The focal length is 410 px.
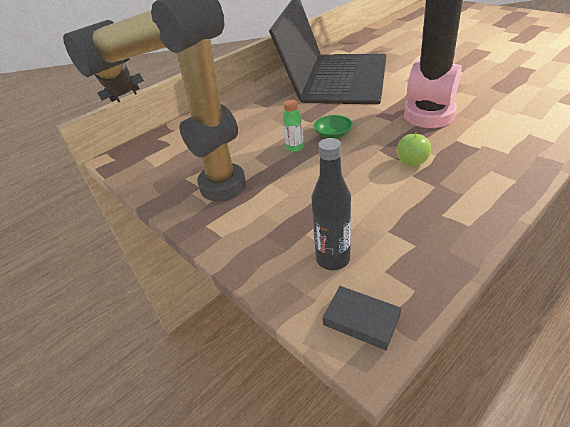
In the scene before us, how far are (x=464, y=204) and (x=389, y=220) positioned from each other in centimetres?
15.0

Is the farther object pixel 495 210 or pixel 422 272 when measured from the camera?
pixel 495 210

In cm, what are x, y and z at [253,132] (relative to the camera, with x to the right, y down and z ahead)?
(-8.2, -21.2, 105.4)

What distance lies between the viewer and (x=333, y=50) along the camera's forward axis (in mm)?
1414

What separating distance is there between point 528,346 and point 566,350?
0.374ft

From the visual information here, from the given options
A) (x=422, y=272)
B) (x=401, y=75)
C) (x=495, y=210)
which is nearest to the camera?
(x=422, y=272)

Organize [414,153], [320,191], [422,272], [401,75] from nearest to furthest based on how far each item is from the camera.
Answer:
1. [320,191]
2. [422,272]
3. [414,153]
4. [401,75]

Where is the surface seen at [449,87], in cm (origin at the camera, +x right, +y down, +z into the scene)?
(37.0, -28.2, 91.0)

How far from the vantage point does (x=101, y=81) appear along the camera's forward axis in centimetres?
82.7

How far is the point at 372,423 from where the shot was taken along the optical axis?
0.52m

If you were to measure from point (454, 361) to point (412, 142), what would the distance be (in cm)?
87.2

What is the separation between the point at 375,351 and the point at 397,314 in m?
0.06

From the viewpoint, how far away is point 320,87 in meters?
1.18

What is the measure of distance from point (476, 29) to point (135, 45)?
1.25 m

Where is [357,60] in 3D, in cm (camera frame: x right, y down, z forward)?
(23.2, -49.0, 130.0)

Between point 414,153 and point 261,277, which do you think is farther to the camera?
point 414,153

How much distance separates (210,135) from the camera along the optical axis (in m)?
0.75

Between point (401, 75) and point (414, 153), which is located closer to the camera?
point (414, 153)

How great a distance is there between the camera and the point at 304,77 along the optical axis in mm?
1188

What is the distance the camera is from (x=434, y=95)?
0.94m

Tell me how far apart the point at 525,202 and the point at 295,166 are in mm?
464

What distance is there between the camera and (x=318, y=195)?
0.59 meters

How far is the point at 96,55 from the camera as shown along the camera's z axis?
2.348ft
